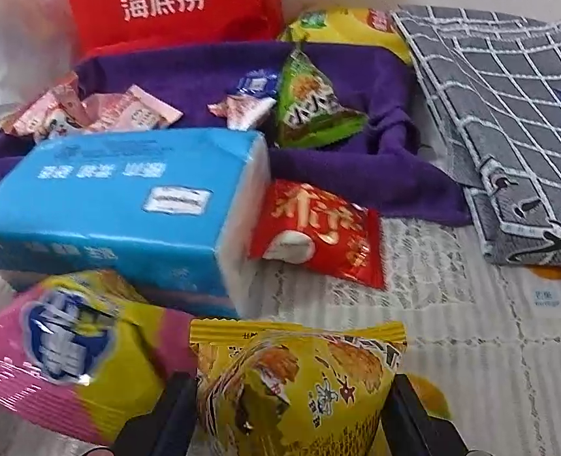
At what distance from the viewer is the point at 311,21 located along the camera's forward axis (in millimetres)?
391

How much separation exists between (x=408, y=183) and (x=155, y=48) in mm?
326

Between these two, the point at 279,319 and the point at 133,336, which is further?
the point at 279,319

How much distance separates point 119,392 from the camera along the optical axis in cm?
11.4

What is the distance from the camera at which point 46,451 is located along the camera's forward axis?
0.14m

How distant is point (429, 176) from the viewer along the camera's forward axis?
0.731 feet

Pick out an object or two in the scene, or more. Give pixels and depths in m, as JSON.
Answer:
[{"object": "yellow triangular snack bag", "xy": [302, 423], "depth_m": 0.077}, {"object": "red packet", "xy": [321, 234], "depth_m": 0.192}, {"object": "basket", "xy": [347, 175], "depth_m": 0.220}, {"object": "pink-and-yellow bag", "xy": [73, 358], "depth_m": 0.115}, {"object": "green triangular bag", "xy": [311, 103], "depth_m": 0.268}]

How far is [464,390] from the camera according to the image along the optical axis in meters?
0.15

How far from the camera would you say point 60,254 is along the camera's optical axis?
0.17 metres

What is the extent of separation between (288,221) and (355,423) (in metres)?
0.12

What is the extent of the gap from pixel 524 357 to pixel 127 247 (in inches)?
7.48

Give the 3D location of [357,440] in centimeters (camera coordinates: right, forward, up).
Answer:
(1.9, 9.0, -5.3)

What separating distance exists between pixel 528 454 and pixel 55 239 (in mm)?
232

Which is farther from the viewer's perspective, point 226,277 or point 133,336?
point 226,277

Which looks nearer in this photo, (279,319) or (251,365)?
(251,365)

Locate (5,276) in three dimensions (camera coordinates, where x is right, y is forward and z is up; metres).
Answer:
(-0.161, 0.194, -0.023)

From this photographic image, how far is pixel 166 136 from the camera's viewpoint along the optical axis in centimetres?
20.3

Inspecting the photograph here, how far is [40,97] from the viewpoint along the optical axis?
28.8 cm
